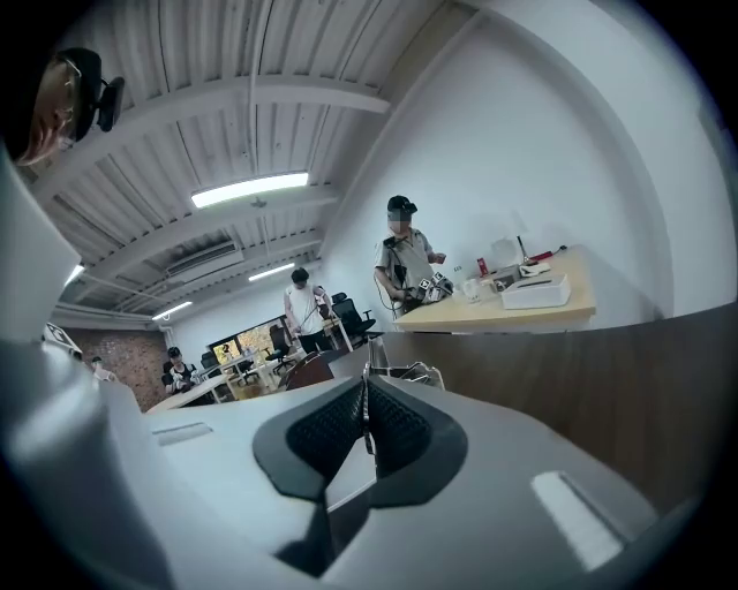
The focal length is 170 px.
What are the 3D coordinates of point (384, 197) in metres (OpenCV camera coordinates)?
(0.228, -1.261, 2.170)

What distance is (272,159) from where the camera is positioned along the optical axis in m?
1.800

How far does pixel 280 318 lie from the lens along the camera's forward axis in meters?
4.530

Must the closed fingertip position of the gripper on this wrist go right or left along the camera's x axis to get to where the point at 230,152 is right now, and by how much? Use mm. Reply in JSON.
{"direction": "left", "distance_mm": 1552}

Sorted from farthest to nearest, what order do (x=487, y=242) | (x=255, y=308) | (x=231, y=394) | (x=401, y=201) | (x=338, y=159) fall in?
(x=255, y=308) → (x=231, y=394) → (x=338, y=159) → (x=487, y=242) → (x=401, y=201)

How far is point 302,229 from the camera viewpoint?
4.179 meters

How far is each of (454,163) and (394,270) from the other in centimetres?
113.6

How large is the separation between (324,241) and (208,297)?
11.712 ft

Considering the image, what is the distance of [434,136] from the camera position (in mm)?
1277

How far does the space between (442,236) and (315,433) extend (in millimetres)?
1921

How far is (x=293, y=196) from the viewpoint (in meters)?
2.509

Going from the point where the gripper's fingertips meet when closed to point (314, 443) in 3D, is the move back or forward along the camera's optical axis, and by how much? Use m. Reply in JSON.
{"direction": "back", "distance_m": 0.036}

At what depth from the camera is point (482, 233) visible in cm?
133.0

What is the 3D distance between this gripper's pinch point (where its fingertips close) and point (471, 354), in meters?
0.420

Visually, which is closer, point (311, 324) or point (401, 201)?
point (401, 201)

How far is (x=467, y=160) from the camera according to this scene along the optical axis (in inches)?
45.85

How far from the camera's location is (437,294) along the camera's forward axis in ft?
3.849

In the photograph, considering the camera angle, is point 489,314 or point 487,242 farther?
point 487,242

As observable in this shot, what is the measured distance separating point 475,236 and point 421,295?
801mm

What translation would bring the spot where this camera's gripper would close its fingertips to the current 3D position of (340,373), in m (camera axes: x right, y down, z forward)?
(-0.095, 0.262, 0.523)

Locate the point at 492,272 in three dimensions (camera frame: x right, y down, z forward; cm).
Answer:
(104.8, -16.1, 127.7)

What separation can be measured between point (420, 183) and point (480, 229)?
31.84 inches

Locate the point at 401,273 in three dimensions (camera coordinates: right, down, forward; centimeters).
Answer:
(26.5, -14.0, 133.1)

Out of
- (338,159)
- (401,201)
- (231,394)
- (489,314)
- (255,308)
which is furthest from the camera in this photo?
(255,308)

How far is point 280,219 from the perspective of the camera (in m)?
3.300

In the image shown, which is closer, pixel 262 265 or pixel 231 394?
pixel 231 394

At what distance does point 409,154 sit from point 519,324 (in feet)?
6.383
